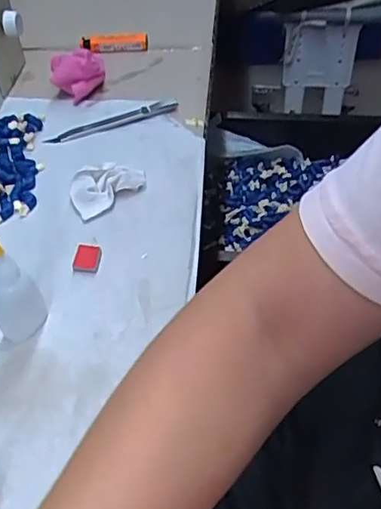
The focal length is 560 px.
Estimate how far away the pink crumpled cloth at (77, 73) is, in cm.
59.5
